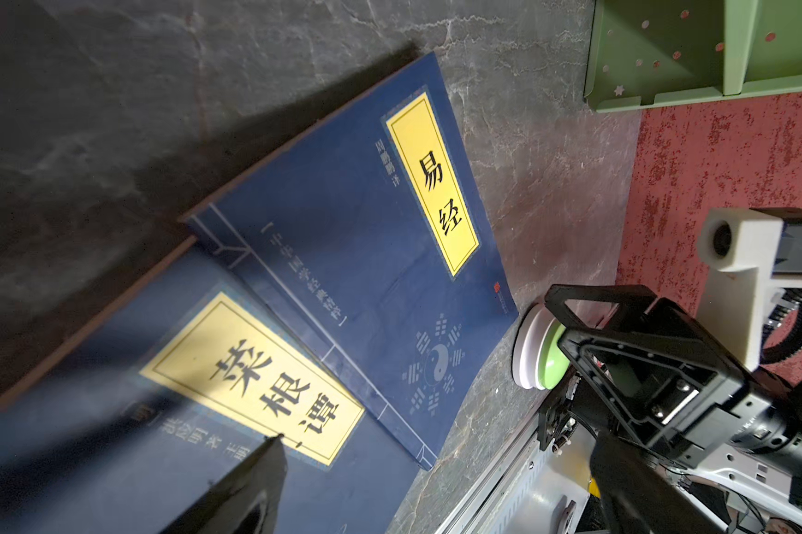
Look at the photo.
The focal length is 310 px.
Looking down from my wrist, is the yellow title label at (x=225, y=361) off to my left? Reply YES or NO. YES
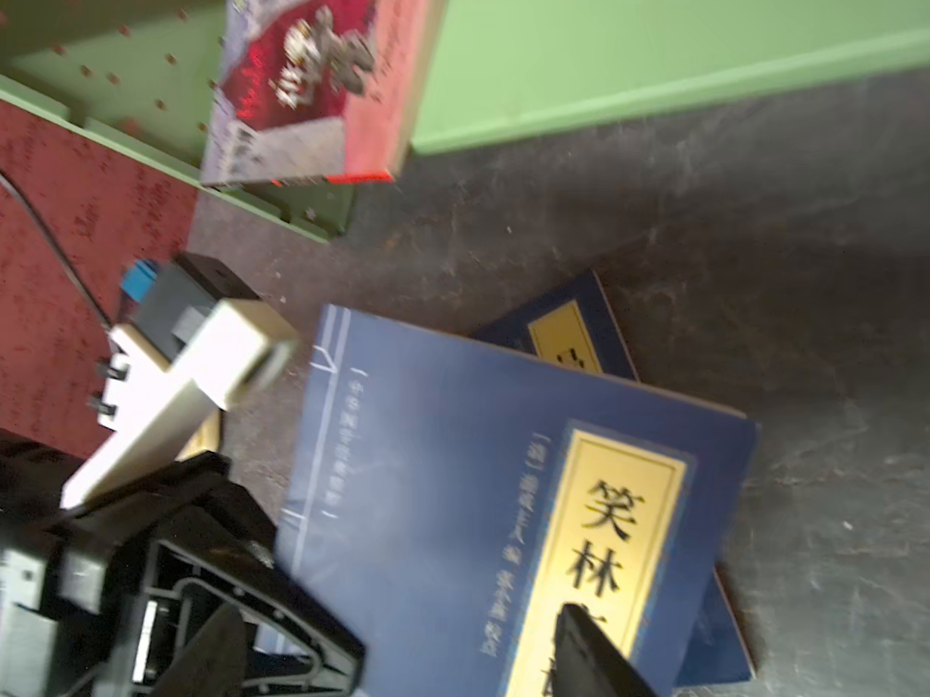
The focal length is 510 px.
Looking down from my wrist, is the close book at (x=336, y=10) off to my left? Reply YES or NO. YES
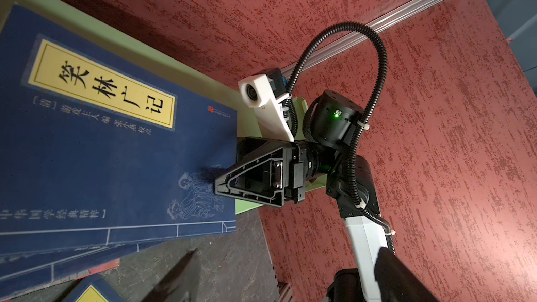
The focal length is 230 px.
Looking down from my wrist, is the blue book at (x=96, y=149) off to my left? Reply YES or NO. YES
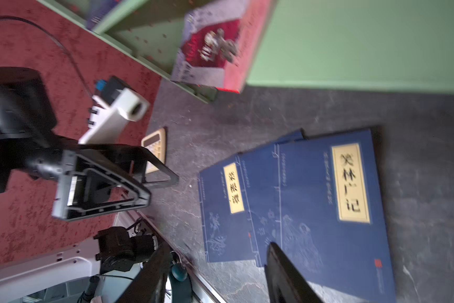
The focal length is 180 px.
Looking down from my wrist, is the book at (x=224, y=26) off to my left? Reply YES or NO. NO
